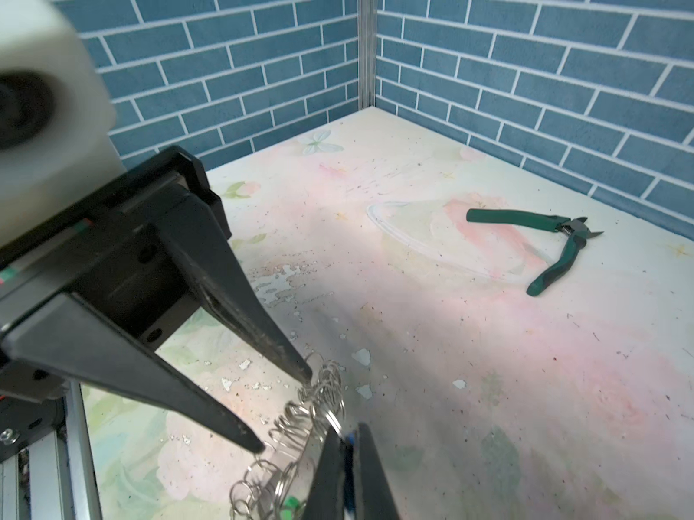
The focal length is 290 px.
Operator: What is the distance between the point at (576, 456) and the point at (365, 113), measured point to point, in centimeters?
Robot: 72.1 centimeters
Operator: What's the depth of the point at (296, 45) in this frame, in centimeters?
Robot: 64.2 centimeters
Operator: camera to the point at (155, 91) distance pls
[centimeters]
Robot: 52.6 centimeters
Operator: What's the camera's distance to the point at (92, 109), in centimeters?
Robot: 7.5 centimeters
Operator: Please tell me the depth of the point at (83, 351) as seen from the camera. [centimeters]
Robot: 8.6 centimeters
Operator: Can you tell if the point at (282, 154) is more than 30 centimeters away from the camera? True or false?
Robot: true
